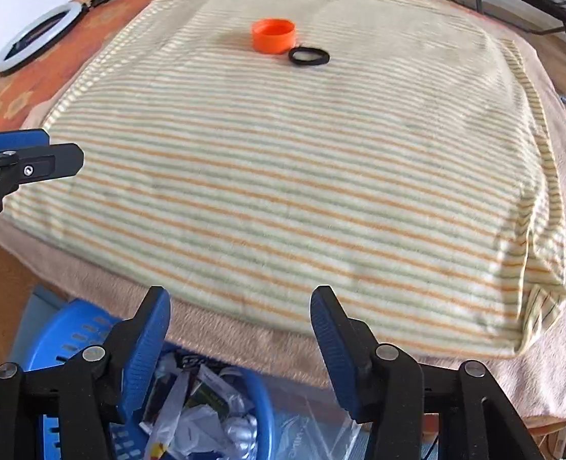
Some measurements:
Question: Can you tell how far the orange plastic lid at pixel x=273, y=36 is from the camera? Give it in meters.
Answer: 0.267

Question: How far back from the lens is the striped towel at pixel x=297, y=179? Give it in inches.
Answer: 8.6

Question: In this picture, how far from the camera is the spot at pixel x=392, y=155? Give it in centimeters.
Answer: 22.6

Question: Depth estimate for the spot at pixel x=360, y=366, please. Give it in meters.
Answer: 0.075

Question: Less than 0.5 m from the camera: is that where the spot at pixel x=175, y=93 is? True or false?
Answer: True

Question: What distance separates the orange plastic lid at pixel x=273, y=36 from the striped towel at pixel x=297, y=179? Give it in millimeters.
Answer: 163

